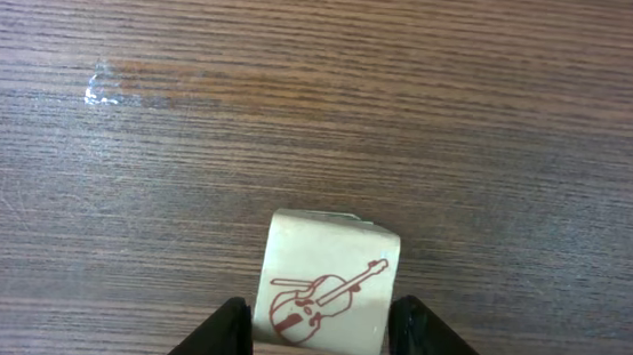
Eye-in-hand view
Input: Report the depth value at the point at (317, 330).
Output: About 3.4 in.
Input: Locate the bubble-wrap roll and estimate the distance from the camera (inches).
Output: Can't see any bubble-wrap roll.
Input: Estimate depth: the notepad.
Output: No notepad in view.
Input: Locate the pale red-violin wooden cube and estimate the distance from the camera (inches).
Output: (326, 287), 3.4 in
